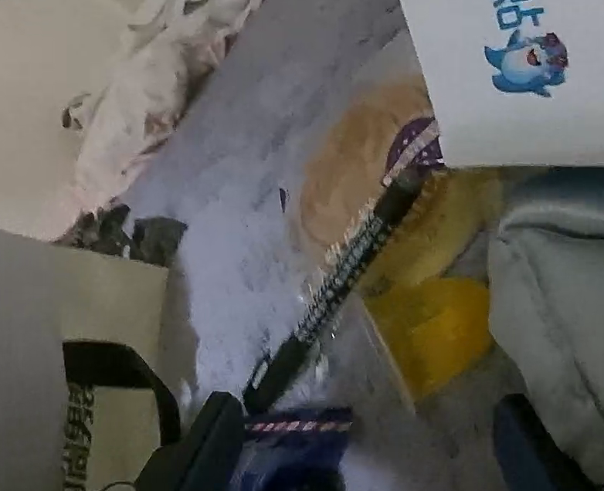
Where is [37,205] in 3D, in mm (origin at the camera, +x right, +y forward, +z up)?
(-513, 824, 83)

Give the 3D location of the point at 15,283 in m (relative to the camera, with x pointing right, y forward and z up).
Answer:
(-0.164, 0.238, -0.018)

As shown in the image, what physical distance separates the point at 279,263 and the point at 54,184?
2.494 ft

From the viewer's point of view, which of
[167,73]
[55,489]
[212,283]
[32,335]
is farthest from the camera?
[167,73]

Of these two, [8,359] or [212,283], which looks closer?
[8,359]

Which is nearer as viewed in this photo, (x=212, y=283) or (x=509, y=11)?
(x=509, y=11)

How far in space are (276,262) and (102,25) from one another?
0.978 m

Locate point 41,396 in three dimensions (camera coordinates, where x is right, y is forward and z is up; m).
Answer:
(-0.137, 0.213, -0.074)

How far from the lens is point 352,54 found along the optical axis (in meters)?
0.338

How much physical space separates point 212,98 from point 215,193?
10.07 inches

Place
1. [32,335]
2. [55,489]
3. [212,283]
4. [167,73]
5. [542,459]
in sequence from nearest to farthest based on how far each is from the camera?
[542,459] < [55,489] < [32,335] < [212,283] < [167,73]

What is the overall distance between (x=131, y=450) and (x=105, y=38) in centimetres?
100.3

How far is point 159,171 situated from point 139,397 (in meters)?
0.425

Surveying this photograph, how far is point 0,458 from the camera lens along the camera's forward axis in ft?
0.579

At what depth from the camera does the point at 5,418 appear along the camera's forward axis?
0.189 m

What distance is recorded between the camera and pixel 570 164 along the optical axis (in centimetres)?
9.2

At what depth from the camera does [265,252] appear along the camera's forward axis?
296 millimetres

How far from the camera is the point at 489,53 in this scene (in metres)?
0.095

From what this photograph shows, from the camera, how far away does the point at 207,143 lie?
0.512m

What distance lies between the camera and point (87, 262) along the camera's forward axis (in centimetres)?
30.1

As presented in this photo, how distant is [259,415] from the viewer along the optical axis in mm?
168

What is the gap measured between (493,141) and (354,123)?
0.323 ft
